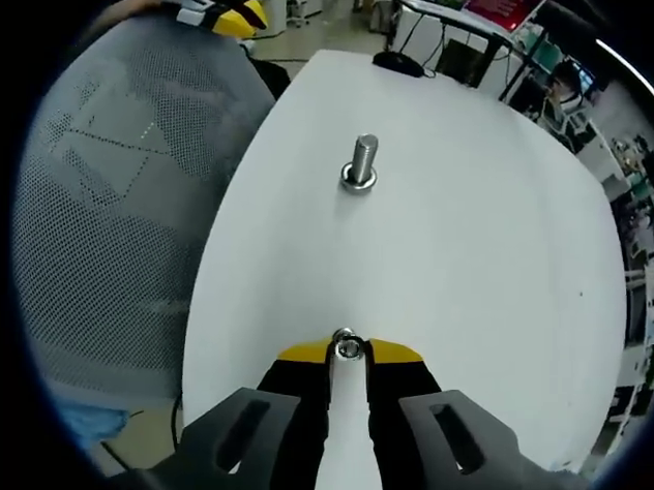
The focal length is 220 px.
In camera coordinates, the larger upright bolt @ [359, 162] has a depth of 0.19 metres.
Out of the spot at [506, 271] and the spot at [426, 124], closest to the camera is the spot at [506, 271].
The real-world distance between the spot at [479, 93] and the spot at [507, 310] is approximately 0.51 metres.
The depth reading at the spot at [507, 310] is 0.18 metres.
